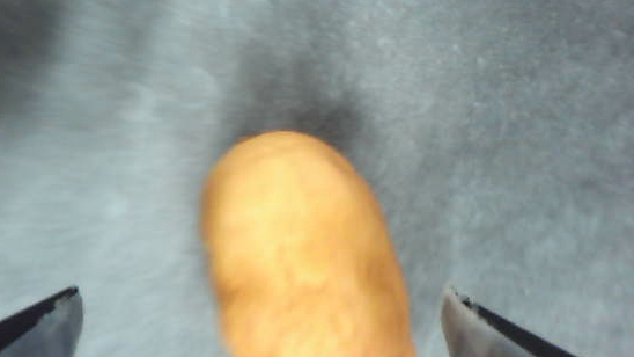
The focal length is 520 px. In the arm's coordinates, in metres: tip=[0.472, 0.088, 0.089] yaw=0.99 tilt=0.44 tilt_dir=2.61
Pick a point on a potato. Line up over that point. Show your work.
Potato: pixel (306, 284)
Where the gripper would land: (277, 317)
Gap right in the image ≈ 0.007 m
Gap up in the image ≈ 0.009 m
Image right, in the arm's axes = (cos(yaw), sin(yaw)) = (cos(0.99), sin(0.99)) = (0.549, 0.836)
Image up, in the arm's axes = (-sin(yaw), cos(yaw)) = (-0.836, 0.549)
Move = gap right * image right + gap up * image up = 0.007 * (0.549, 0.836) + 0.009 * (-0.836, 0.549) = (-0.004, 0.011) m
New position = tip + move = (0.472, 0.088) + (-0.004, 0.011) = (0.468, 0.099) m
Distance to move = sqrt((-0.004)^2 + 0.011^2) = 0.012 m
Already lined up (within 0.02 m)? 0.012 < 0.02, so yes
